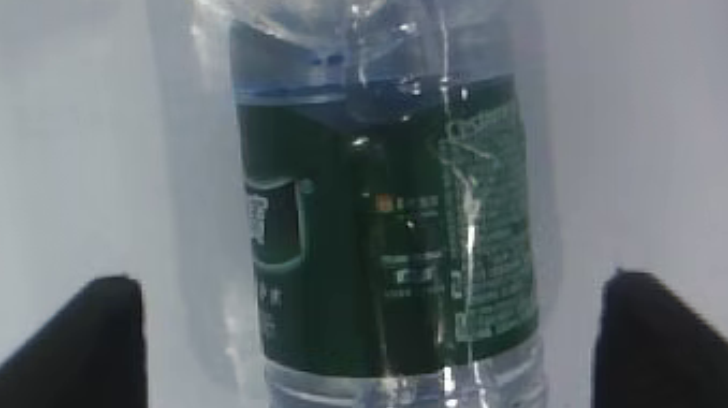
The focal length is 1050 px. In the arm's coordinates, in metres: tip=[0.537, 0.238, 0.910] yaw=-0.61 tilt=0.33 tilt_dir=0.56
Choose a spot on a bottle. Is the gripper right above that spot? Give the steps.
Bottle: at (368, 37)
Going straight down, the gripper lands at: (307, 206)
Error right in the picture ≈ 0.011 m
Error up in the picture ≈ 0.033 m
Picture right, in the arm's axes = (cos(yaw), sin(yaw)) = (cos(-0.61), sin(-0.61)) = (0.820, -0.573)
Picture up, in the arm's axes = (-sin(yaw), cos(yaw)) = (0.573, 0.820)
Move = error right * picture right + error up * picture up = 0.011 * (0.820, -0.573) + 0.033 * (0.573, 0.820) = (0.028, 0.021) m
Target = tip + move = (0.537, 0.238) + (0.028, 0.021) = (0.565, 0.259) m
Length of the move = sqrt(0.028^2 + 0.021^2) = 0.035 m
Lined up (within 0.02 m)? 0.035 >= 0.02, so no
